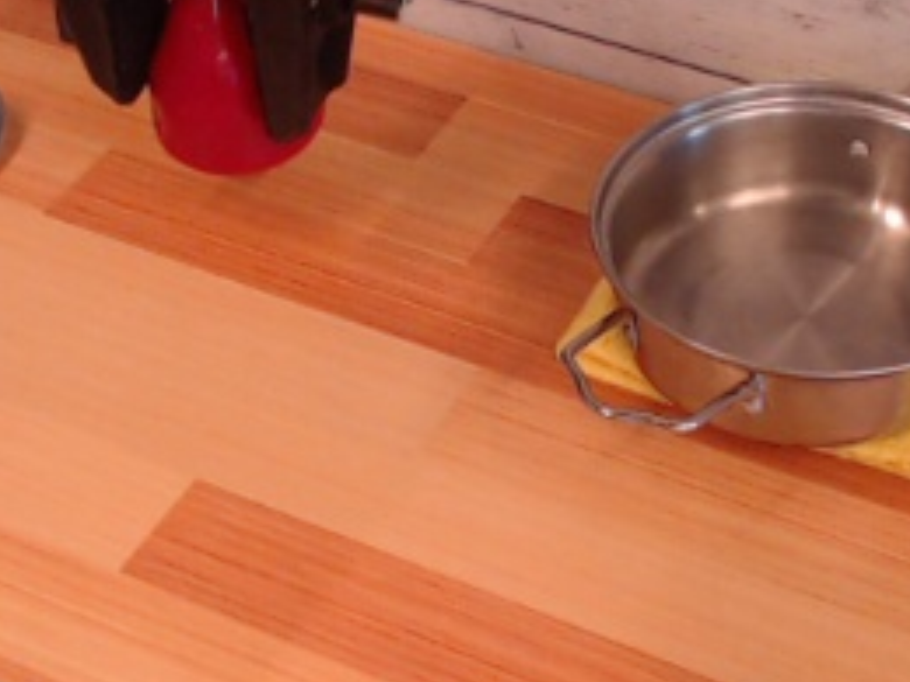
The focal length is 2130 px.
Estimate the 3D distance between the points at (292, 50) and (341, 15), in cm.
1.4
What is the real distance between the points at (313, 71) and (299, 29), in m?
0.01
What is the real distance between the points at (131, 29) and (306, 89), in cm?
5.2
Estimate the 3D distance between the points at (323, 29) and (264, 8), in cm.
1.4
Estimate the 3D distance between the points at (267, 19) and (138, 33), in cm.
5.3
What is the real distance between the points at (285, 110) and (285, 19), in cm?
2.8
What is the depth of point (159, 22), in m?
0.51
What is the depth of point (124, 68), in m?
0.50
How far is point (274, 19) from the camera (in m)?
0.47
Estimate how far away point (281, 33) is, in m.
0.47
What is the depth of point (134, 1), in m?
0.50
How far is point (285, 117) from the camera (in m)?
0.49
